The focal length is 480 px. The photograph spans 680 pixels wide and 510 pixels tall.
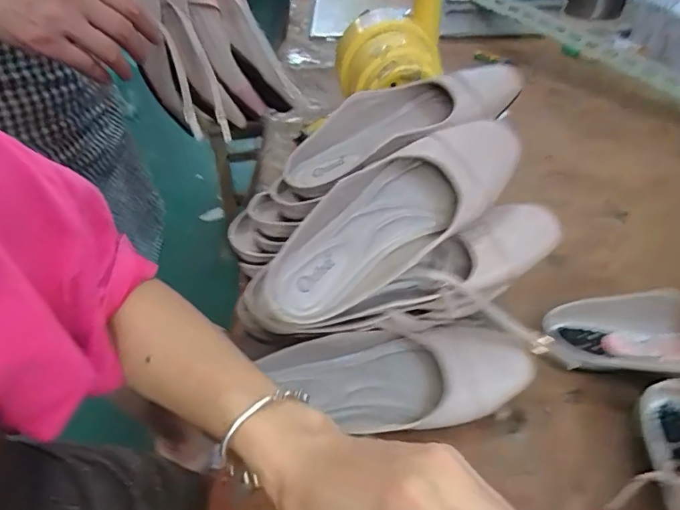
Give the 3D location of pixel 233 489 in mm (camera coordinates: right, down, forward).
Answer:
(-80, 176, 358)

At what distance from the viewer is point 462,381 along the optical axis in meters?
0.392

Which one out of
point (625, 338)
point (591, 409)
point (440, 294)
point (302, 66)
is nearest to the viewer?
point (440, 294)

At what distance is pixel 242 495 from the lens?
0.357m

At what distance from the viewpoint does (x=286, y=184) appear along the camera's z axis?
46.5 centimetres

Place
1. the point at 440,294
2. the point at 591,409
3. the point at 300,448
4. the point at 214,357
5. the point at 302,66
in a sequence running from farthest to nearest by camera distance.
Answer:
1. the point at 302,66
2. the point at 591,409
3. the point at 440,294
4. the point at 214,357
5. the point at 300,448

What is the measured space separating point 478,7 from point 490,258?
873 mm

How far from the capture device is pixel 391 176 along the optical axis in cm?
42.2

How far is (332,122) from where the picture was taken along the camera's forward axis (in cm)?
50.3

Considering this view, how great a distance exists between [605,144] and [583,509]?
1.993 feet

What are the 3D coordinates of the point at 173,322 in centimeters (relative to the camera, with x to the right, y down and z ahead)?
(-10.9, 4.4, 31.2)

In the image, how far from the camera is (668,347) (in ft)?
1.458

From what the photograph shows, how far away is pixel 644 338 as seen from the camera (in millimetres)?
450

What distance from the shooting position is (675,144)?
71.8cm

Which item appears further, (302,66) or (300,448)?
(302,66)

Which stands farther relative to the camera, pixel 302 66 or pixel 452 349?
pixel 302 66

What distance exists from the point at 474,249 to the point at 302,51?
86.4 centimetres

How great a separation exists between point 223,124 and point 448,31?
0.849 metres

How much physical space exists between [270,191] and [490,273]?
0.729 ft

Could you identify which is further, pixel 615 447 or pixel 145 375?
pixel 615 447

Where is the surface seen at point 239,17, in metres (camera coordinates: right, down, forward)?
(-0.114, -0.271, 0.543)

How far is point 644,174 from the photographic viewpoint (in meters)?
0.685

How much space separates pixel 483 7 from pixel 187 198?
4.475 ft
